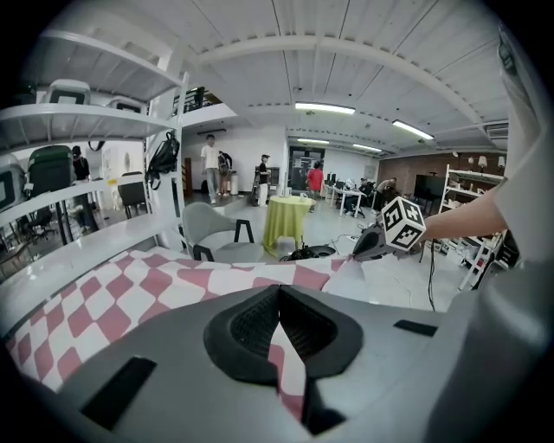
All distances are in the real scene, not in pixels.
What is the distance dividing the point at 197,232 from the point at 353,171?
6.258 m

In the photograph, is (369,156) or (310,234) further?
(369,156)

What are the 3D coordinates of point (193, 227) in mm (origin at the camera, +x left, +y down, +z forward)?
(572, 48, 790)

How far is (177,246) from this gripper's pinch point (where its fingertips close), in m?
1.961

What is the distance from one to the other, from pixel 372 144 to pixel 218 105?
5.757 m

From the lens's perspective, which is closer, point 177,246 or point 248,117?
point 177,246

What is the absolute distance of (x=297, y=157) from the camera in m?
5.128

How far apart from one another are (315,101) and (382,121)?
6.592ft

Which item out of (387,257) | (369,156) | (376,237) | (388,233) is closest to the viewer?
(388,233)

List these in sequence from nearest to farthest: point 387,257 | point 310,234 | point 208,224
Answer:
point 208,224 < point 387,257 < point 310,234

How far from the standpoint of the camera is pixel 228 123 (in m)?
3.546

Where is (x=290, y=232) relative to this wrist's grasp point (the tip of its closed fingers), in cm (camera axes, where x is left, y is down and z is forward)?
(-13.2, 8.1, 141.8)

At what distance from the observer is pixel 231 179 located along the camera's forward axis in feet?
14.248

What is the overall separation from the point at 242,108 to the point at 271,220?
3148 millimetres

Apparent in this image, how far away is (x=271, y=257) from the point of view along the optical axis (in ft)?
5.561

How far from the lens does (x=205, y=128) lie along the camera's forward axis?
364.2 centimetres

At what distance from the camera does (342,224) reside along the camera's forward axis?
2.998 metres

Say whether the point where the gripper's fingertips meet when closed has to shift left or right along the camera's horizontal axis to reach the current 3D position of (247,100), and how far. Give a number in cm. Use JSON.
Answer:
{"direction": "left", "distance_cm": 77.5}

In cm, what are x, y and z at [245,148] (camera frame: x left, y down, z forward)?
(115.4, -253.8, 415.0)

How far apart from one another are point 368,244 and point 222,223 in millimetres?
1021

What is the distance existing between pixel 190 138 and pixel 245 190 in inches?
119.81

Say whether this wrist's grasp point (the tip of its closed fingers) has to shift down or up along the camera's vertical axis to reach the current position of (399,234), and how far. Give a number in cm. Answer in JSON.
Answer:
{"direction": "up", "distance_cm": 2.8}

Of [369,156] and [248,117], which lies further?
[369,156]

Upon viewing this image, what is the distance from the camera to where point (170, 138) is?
780 millimetres

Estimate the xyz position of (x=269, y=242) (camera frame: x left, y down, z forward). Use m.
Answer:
(0.114, 0.282, 1.666)

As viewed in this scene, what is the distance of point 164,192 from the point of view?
1.226 m

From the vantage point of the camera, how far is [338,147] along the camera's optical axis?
485.2 centimetres
